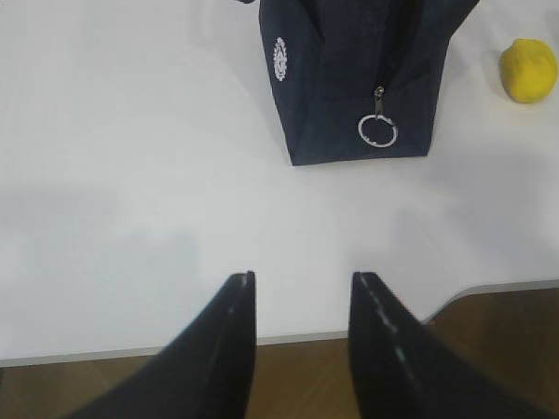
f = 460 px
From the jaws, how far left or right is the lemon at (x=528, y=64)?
Right: 0.212m
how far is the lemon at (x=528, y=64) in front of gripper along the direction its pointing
0.345m
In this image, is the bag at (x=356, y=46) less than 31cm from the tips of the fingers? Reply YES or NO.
YES
